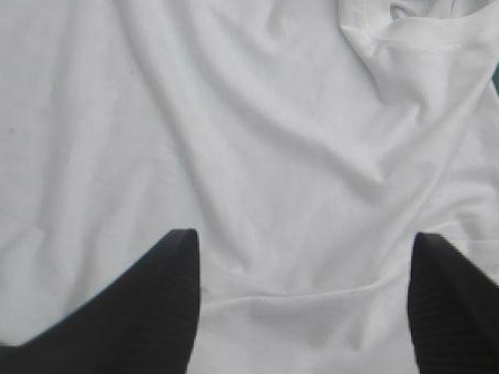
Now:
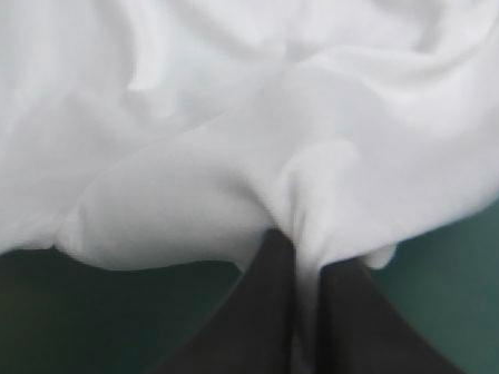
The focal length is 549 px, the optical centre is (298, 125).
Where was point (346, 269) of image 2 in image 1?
on the gripper
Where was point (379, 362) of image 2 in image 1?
on the gripper
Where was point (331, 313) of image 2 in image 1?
on the gripper
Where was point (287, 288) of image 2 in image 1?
on the gripper
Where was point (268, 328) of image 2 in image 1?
on the gripper
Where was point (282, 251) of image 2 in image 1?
on the gripper
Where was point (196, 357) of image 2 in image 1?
on the gripper
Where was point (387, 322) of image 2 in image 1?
on the gripper
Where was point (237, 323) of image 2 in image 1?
on the gripper
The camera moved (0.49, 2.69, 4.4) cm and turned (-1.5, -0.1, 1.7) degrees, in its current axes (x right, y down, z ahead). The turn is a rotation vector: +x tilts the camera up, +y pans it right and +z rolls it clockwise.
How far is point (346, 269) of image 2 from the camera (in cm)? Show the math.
Same point in image 1: it moves with the camera, so can't triangulate
Depth ≈ 9.9 cm
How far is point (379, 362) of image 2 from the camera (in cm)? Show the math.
Same point in image 1: it moves with the camera, so can't triangulate
Depth ≈ 7.2 cm
